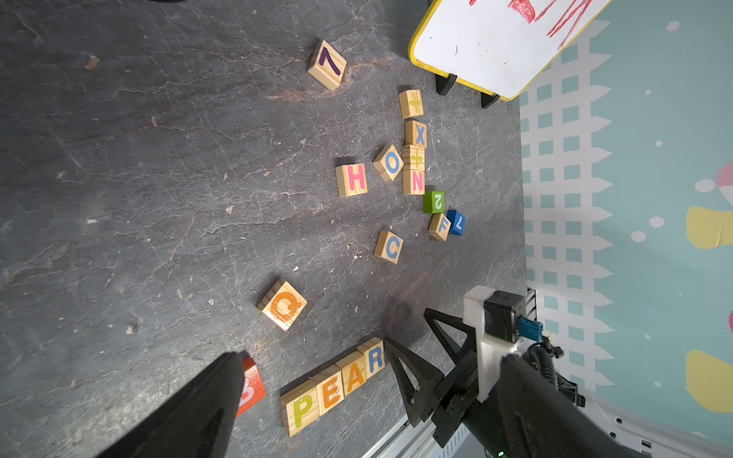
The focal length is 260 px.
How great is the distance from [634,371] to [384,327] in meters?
0.620

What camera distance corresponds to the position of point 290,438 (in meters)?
0.252

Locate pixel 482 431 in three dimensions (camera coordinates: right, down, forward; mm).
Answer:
(110, 179, 256)

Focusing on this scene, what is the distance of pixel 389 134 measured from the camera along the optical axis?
1.077 ft

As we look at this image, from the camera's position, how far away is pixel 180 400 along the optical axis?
72 mm

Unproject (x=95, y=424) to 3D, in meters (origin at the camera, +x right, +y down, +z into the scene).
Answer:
(-0.166, 0.112, 0.166)

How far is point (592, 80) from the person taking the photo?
1.782ft

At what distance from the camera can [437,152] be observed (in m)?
0.398

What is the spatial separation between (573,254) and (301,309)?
0.662 meters

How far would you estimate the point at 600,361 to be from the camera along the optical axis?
0.609m

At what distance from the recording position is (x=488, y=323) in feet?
0.808

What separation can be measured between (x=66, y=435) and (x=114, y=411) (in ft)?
0.068

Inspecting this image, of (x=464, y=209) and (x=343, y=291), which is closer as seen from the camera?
(x=343, y=291)

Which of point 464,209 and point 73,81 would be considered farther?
point 464,209

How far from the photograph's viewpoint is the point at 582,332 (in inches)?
24.69

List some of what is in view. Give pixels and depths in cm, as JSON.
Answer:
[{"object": "letter blocks", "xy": [332, 393], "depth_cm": 26.4}]

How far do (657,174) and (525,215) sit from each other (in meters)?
0.243
